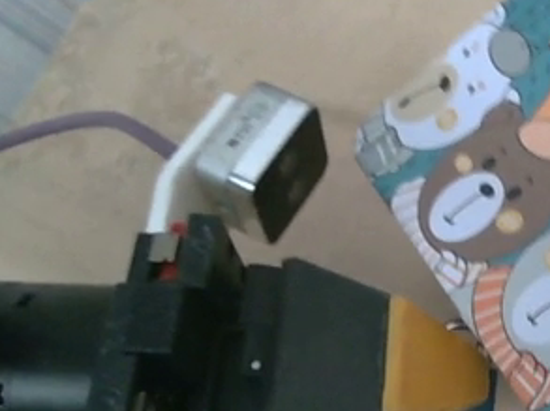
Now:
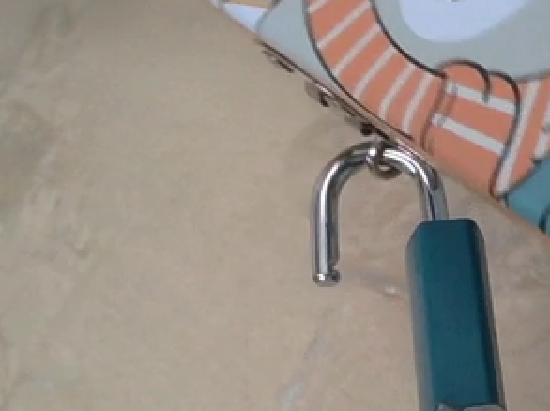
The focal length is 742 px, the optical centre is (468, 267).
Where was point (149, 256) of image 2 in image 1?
out of view
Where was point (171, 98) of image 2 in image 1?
hidden
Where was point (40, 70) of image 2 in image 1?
hidden
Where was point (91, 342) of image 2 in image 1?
out of view
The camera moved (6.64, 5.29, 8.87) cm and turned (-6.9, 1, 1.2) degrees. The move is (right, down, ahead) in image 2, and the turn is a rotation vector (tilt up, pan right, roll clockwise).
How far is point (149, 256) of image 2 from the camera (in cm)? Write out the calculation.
Match in image 1: out of view, so can't triangulate
Depth by eye ≈ 20.9 cm
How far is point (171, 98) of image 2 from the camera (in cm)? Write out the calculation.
Match in image 1: hidden, so can't triangulate
Depth by eye ≈ 22.5 cm
